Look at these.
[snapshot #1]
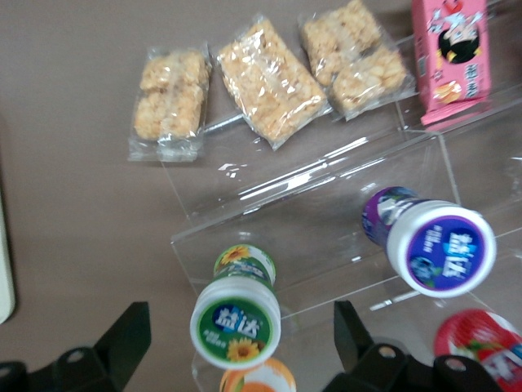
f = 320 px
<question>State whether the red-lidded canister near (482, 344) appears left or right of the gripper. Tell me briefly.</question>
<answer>I'd say right.</answer>
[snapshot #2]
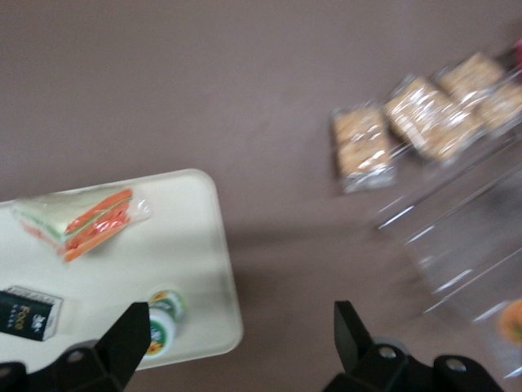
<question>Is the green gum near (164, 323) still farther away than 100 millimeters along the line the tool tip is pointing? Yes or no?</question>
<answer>yes</answer>
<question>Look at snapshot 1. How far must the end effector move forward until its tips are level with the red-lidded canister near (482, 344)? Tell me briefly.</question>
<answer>Roughly 17 millimeters.</answer>
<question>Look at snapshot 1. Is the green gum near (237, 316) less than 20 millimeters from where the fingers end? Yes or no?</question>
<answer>no</answer>
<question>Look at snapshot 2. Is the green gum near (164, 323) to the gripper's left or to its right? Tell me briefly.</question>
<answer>I'm going with left.</answer>
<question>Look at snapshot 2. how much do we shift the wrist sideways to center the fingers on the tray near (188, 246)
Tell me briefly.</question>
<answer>Probably 98 millimeters left.</answer>
